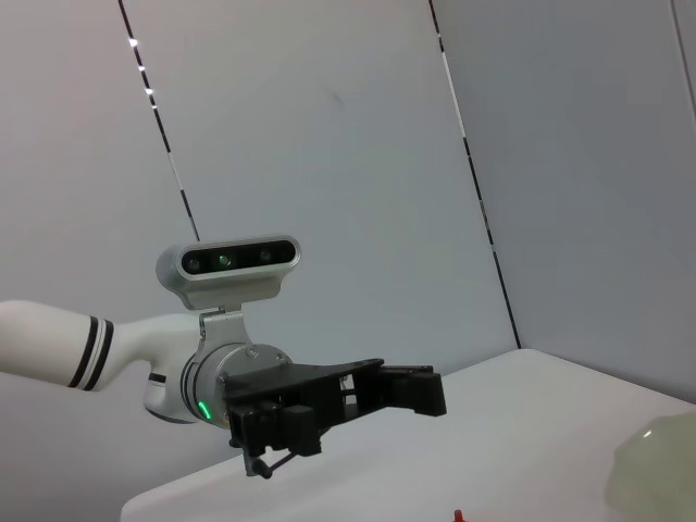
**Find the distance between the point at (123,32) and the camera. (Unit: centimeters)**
82.0 centimeters.

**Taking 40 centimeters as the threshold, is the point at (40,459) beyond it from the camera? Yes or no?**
Yes.

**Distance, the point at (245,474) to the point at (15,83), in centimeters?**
54.2 centimeters.

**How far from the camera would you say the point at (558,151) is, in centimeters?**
77.3 centimeters.

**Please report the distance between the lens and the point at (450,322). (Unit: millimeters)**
974 millimeters.

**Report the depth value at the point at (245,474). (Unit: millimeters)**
803 millimeters.

